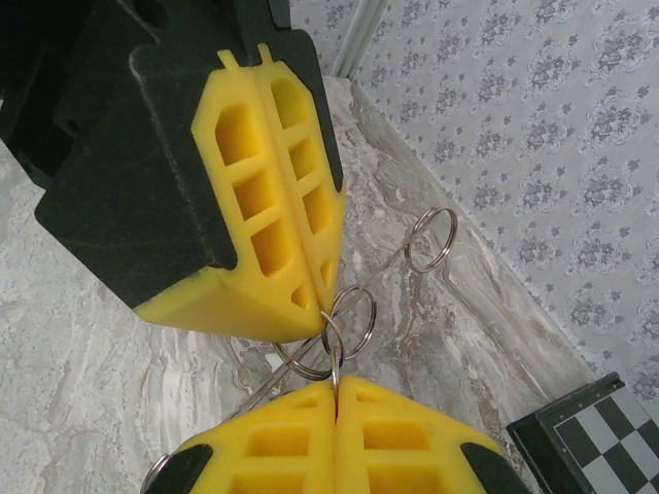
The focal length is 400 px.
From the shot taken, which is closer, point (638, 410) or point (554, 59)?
point (638, 410)

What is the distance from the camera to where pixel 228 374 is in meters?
0.353

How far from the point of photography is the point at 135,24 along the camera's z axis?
2.43 inches

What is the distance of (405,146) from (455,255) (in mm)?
263

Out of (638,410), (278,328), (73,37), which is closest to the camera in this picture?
(73,37)

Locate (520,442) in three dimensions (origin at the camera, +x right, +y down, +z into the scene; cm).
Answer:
(20.0, 20.5, 41.9)

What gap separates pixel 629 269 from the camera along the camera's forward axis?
52.4cm

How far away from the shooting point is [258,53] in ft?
0.271

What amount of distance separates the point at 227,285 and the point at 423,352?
16.44 inches

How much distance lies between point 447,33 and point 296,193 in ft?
2.379

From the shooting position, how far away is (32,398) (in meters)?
0.287

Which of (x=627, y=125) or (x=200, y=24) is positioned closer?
(x=200, y=24)

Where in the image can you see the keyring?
[347, 314]

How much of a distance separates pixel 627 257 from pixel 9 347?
2.213 ft

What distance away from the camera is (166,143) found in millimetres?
61

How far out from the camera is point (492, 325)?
529mm

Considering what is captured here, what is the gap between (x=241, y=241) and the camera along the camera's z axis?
74mm

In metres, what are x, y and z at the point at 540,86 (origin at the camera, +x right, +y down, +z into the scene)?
(0.305, -0.234, 0.581)
